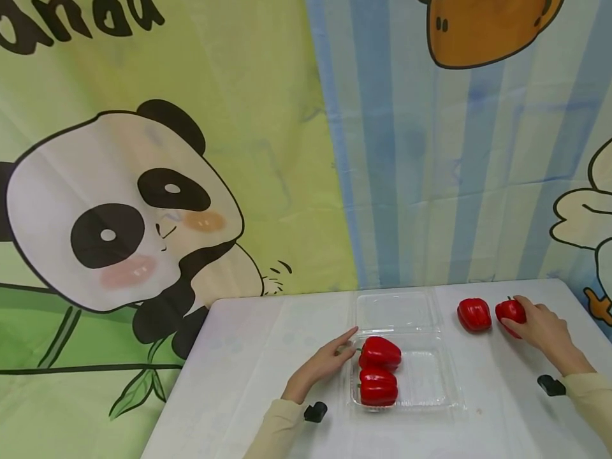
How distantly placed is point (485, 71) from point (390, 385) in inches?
25.85

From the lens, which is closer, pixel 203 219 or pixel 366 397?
pixel 366 397

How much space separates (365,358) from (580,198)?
0.615m

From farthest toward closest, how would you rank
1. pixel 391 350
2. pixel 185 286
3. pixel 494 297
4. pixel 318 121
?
pixel 185 286 → pixel 494 297 → pixel 391 350 → pixel 318 121

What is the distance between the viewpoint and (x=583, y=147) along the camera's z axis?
20.53 inches

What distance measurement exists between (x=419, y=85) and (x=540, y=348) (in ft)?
1.796

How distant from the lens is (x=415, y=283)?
814mm

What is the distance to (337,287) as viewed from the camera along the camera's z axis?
33.79 inches

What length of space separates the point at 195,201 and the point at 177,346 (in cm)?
41.0

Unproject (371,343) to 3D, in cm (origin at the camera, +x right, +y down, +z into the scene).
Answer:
(14.6, 27.8, 64.1)

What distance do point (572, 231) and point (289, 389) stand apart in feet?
2.427

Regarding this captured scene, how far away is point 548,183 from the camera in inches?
22.89

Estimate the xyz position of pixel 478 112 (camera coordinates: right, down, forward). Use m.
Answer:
(0.306, -0.233, 0.497)

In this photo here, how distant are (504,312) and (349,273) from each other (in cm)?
38.6

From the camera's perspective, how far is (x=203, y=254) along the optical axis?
839 mm

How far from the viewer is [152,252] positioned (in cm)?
68.2

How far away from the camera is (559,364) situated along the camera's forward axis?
441 millimetres

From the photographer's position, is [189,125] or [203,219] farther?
[203,219]

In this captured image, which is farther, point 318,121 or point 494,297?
point 494,297

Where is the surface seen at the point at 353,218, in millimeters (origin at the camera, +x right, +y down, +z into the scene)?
(112, -28, 678)

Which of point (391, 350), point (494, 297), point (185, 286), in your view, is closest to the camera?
point (391, 350)

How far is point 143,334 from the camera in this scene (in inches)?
28.49

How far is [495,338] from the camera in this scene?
0.639 meters
